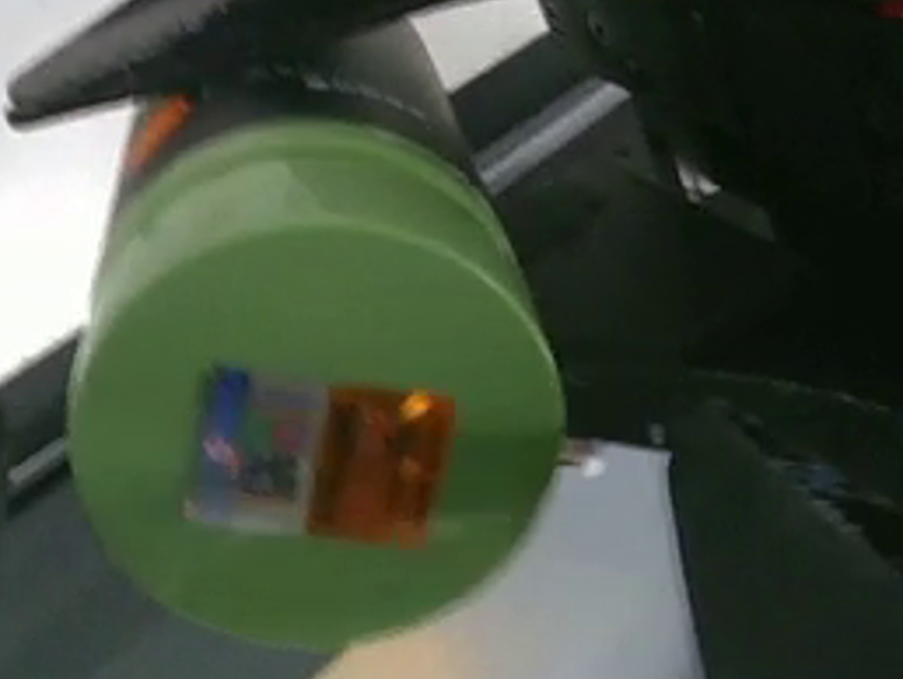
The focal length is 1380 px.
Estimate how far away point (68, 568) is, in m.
0.42
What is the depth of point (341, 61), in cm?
17.2
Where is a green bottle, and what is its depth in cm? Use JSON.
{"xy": [316, 383], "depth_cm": 13.4}
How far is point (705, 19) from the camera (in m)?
0.17
